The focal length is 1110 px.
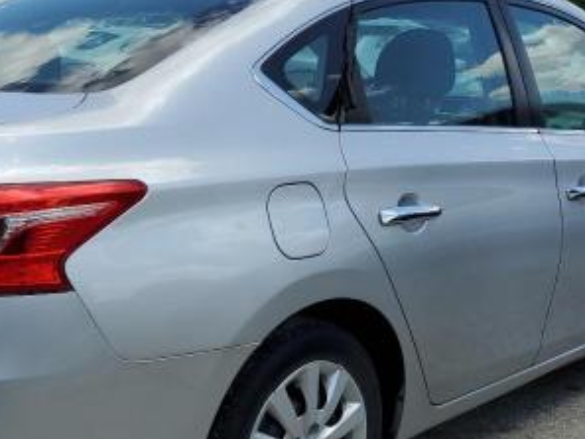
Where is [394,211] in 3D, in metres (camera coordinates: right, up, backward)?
(0.27, 0.02, -2.95)

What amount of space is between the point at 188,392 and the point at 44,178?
57cm

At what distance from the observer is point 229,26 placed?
282 centimetres

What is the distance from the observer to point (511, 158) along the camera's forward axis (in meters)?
3.50

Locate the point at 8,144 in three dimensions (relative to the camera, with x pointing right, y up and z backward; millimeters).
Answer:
(-573, 153, -2212)

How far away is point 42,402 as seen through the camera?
85.4 inches

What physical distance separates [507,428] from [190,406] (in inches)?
78.3

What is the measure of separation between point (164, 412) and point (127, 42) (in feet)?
3.23

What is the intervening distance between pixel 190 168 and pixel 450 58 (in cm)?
127

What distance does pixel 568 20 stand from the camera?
419 centimetres

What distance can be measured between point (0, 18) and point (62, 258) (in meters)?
1.37

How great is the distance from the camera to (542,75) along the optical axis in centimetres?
385

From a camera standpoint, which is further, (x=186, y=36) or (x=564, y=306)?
(x=564, y=306)

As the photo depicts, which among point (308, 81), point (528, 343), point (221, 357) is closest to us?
point (221, 357)

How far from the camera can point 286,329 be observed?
2.67 metres

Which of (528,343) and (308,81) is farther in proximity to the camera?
(528,343)

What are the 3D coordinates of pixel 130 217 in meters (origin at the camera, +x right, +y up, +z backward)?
(-0.34, 0.00, -2.31)

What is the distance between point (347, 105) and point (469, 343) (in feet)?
2.80

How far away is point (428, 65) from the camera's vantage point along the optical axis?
11.0 feet

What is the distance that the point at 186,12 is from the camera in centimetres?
295

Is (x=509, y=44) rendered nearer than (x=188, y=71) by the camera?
No

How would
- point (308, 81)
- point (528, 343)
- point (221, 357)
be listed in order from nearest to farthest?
point (221, 357)
point (308, 81)
point (528, 343)

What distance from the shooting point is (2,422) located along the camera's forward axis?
2131mm
